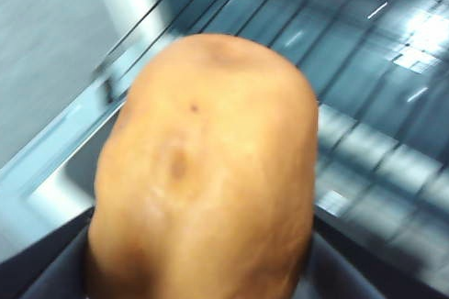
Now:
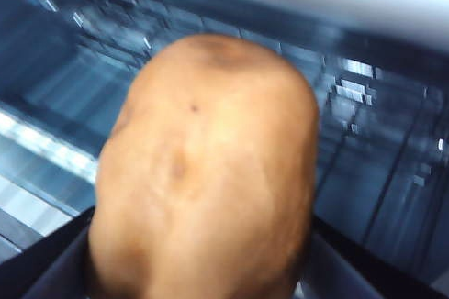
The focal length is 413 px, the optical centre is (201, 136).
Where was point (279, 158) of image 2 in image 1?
moved
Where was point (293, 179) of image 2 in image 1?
moved
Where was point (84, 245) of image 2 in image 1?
on the gripper
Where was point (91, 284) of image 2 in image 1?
on the gripper
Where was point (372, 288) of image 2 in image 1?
on the gripper
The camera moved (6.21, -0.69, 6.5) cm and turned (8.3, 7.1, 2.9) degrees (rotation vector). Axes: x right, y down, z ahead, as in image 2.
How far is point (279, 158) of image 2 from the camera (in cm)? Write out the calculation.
Match in image 1: it moved, so can't triangulate
Estimated depth: about 8.9 cm
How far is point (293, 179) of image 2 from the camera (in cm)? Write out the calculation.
Match in image 1: it moved, so can't triangulate
Estimated depth: about 9.2 cm
